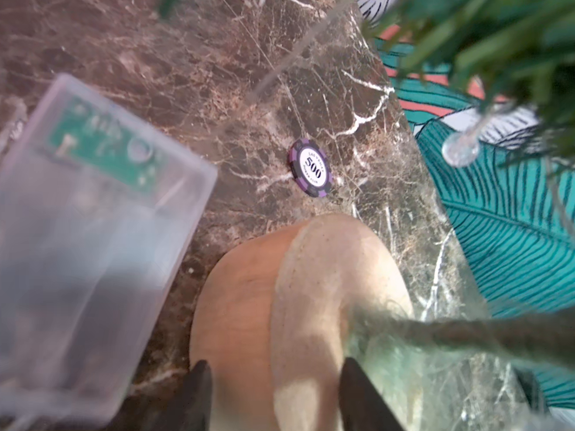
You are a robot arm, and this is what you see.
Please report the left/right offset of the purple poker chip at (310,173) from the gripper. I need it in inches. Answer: 1.0 in right, more or less.
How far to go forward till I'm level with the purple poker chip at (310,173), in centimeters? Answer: 12.3 cm more.
